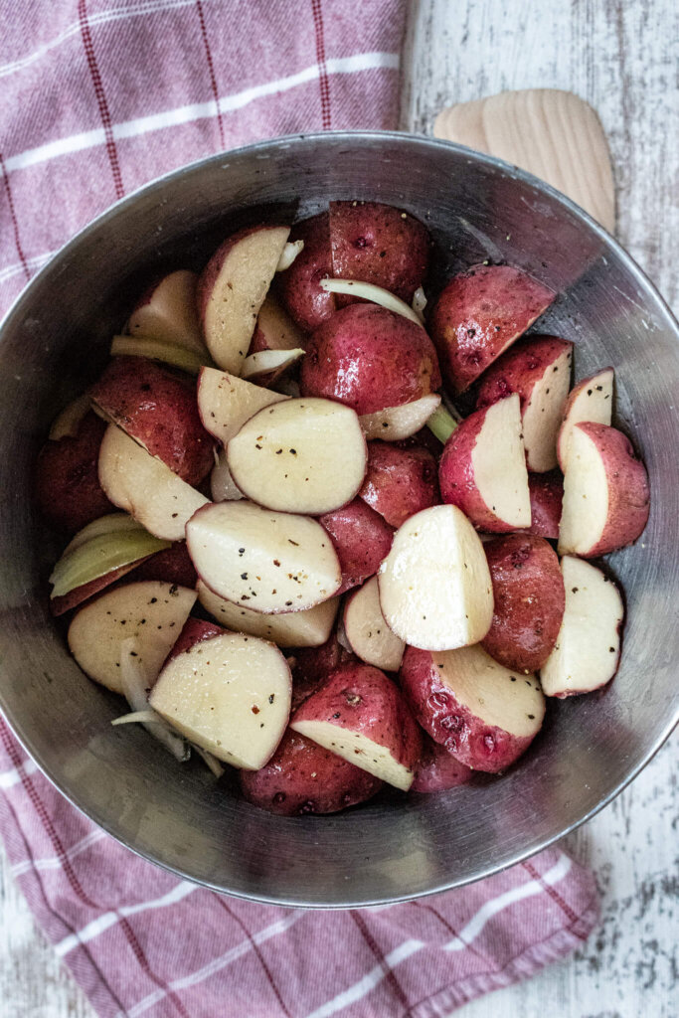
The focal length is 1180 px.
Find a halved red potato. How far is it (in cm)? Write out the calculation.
Position in the image: (261, 557)
Opposite edges: (186, 531), (339, 582)
Apparent span = √((339 - 186)² + (582 - 531)²) = 161 px
True span ≈ 5.3 cm
Depth = focal length × true span / apparent span = 1180 × 5.3 / 161 = 38.8 cm
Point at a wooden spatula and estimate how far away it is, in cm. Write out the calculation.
Position in the image: (542, 141)
Opposite edges: (458, 102), (610, 176)
Apparent span = √((610 - 458)² + (176 - 102)²) = 169 px
True span ≈ 6.4 cm
Depth = focal length × true span / apparent span = 1180 × 6.4 / 169 = 44.7 cm
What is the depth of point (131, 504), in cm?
39.6
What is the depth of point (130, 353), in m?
0.403
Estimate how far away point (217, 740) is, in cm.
39.2
